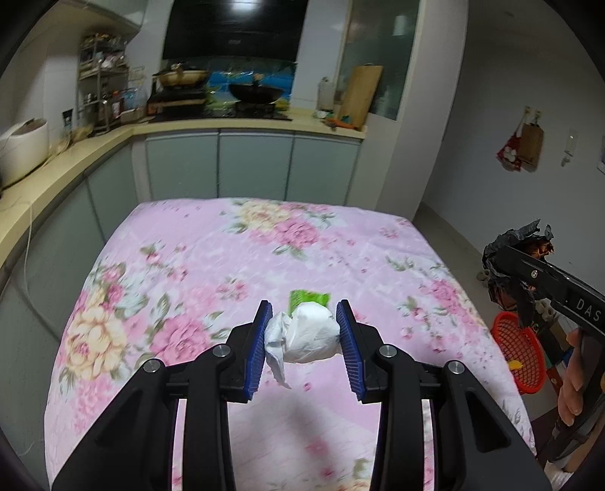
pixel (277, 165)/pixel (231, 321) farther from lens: pixel (277, 165)
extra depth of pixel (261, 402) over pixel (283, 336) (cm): 9.6
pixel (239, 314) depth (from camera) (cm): 27.3
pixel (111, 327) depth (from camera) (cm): 20.7
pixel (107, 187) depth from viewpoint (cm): 61.6
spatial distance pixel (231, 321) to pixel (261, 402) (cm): 10.6
